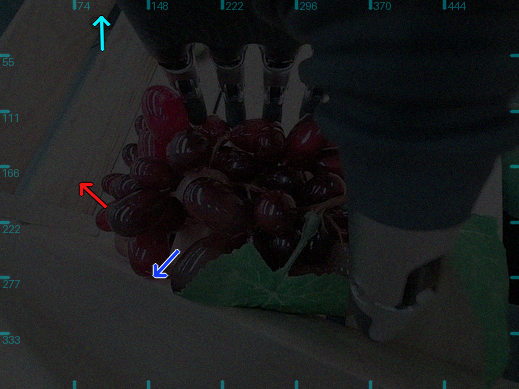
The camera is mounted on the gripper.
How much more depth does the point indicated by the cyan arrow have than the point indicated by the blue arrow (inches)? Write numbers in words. six inches
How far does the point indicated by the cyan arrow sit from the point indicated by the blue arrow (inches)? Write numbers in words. thirteen inches
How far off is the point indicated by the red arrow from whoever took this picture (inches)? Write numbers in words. eleven inches
